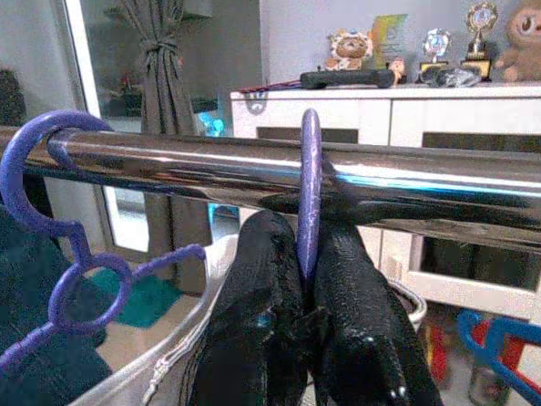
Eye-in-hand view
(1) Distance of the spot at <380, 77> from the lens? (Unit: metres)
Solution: 0.756
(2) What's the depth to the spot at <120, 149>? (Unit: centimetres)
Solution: 12.9
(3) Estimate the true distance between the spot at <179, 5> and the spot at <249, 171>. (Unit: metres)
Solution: 1.437
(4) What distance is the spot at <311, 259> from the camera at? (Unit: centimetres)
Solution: 7.7
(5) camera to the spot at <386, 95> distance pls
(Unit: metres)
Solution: 0.735
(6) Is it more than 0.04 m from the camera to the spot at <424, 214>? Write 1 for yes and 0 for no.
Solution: 1
